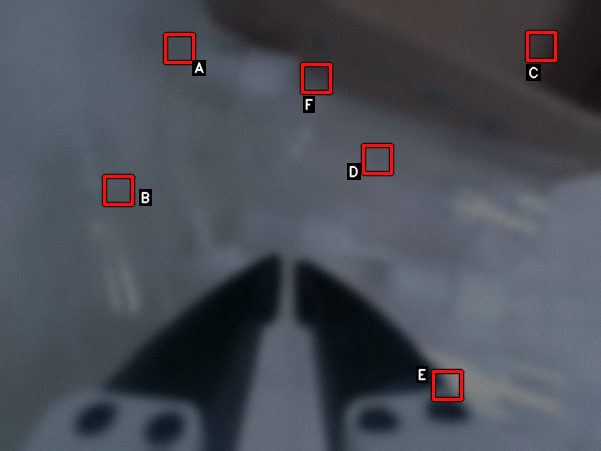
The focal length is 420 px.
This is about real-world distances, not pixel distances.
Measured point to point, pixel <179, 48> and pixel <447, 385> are 16.8 cm apart.
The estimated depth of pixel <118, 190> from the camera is 17.8 cm.
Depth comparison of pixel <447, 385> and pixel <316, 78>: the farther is pixel <316, 78>.
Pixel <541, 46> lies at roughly 20.4 cm from the camera.
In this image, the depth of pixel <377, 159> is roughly 18.8 cm.
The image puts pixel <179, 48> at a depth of 18.3 cm.
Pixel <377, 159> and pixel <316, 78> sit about 4.4 cm from each other.
